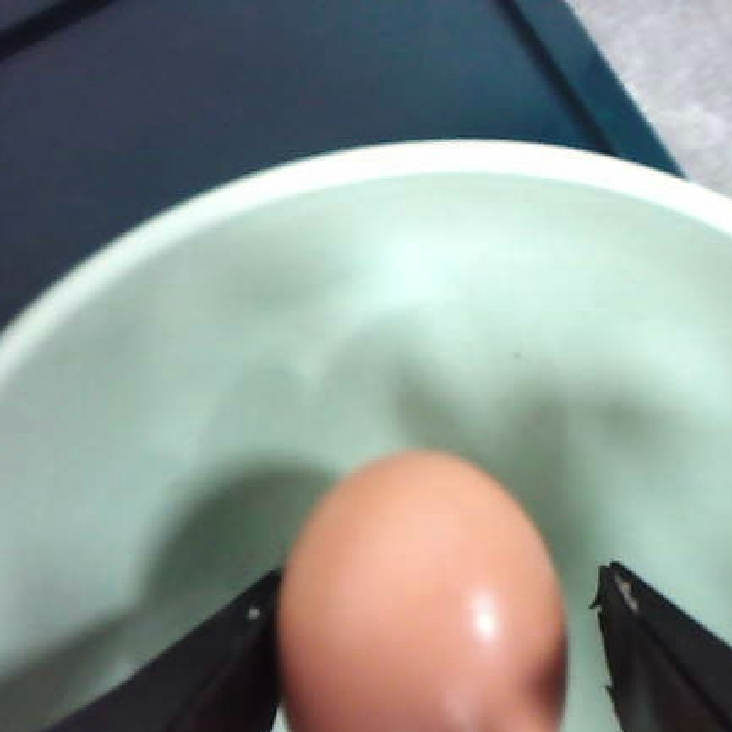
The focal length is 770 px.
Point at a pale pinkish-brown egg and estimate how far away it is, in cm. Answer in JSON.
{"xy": [423, 643], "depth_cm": 9.3}
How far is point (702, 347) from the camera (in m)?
0.117
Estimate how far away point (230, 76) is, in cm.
14.8
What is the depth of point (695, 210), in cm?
9.7
